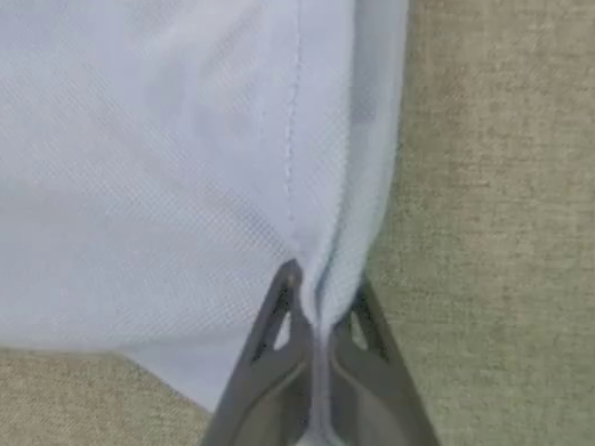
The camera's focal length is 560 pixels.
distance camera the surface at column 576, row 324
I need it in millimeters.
113
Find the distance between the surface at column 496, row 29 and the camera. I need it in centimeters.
11.5
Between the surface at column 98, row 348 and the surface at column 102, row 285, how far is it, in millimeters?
16
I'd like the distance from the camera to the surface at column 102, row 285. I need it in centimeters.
12.9
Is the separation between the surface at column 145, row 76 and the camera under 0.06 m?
Nope
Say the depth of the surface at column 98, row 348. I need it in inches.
5.2
